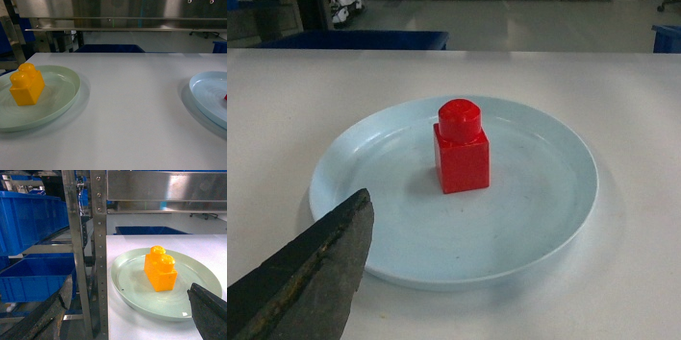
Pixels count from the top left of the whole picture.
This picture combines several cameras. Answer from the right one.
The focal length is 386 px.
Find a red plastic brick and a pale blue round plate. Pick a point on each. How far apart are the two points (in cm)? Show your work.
Red plastic brick: pixel (462, 148), depth: about 24.1 cm
Pale blue round plate: pixel (551, 207), depth: about 25.3 cm
Difference in the image plane: about 7.0 cm
Depth difference = 25.3 - 24.1 = 1.2 cm
Distance = sqrt(difference in the image plane^2 + depth difference^2) = sqrt(7.0^2 + 1.2^2) = 7.1 cm
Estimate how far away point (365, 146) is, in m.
0.294
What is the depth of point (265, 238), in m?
0.231
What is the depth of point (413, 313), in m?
0.196
